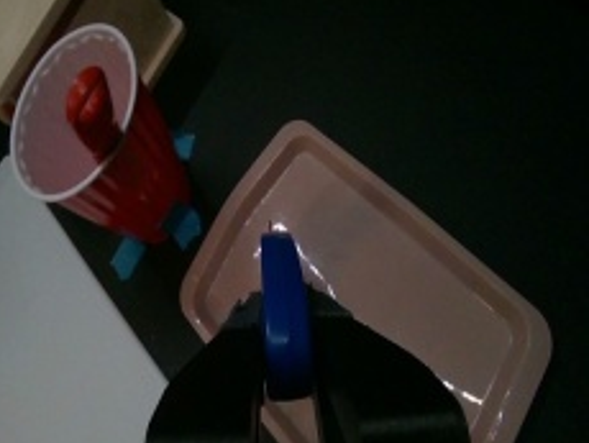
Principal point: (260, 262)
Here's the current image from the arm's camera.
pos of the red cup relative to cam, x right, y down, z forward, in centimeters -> (-7.6, -4.7, 28.1)
